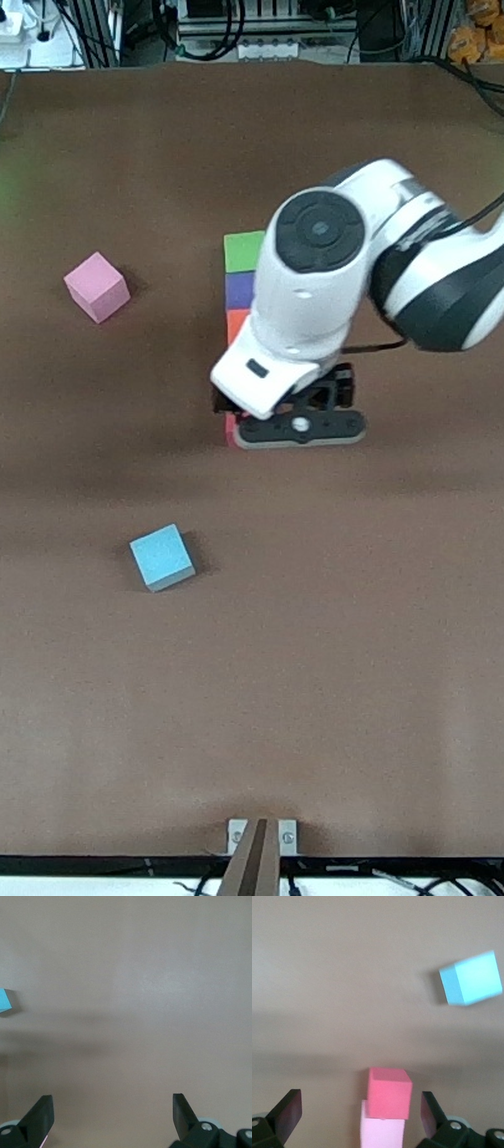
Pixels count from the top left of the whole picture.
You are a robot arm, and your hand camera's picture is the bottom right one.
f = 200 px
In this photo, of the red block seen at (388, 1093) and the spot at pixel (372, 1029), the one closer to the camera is the red block seen at (388, 1093).
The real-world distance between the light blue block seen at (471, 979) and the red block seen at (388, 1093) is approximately 0.198 m.
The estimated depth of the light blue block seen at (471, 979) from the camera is 0.288 m.
